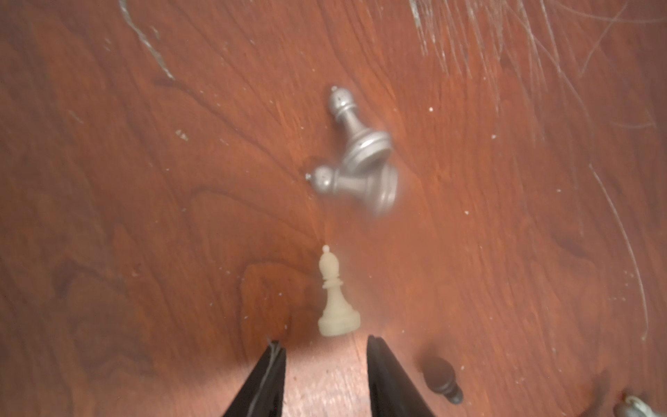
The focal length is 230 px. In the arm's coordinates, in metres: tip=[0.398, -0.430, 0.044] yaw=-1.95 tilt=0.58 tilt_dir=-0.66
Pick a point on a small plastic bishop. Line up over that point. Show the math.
Small plastic bishop: at (334, 296)
Where the gripper would land: (324, 330)
Offset right in the image ≈ 0.006 m
Offset up in the image ≈ 0.013 m
Image right, in the arm's axes = (cos(yaw), sin(yaw)) = (cos(-1.95), sin(-1.95)) = (-0.370, -0.929)
Image up, in the arm's axes = (-sin(yaw), cos(yaw)) = (0.929, -0.370)
Move = offset right * image right + offset up * image up = 0.006 * (-0.370, -0.929) + 0.013 * (0.929, -0.370) = (0.010, -0.010) m
New position = tip + move = (0.398, -0.430) + (0.010, -0.010) = (0.408, -0.440) m
Distance to move = sqrt(0.010^2 + (-0.010)^2) = 0.014 m
Lined up to begin with (within 0.02 m)? 0.014 < 0.02, so yes
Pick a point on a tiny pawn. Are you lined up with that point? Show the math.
Tiny pawn: at (442, 379)
Where the gripper would land: (324, 330)
Offset right in the image ≈ 0.068 m
Offset up in the image ≈ -0.034 m
Image right, in the arm's axes = (cos(yaw), sin(yaw)) = (cos(-1.95), sin(-1.95)) = (-0.370, -0.929)
Image up, in the arm's axes = (-sin(yaw), cos(yaw)) = (0.929, -0.370)
Move = offset right * image right + offset up * image up = 0.068 * (-0.370, -0.929) + (-0.034) * (0.929, -0.370) = (-0.057, -0.051) m
New position = tip + move = (0.398, -0.430) + (-0.057, -0.051) = (0.341, -0.481) m
Distance to move = sqrt((-0.057)^2 + (-0.051)^2) = 0.076 m
Lined up (within 0.02 m)? 0.076 >= 0.02, so no
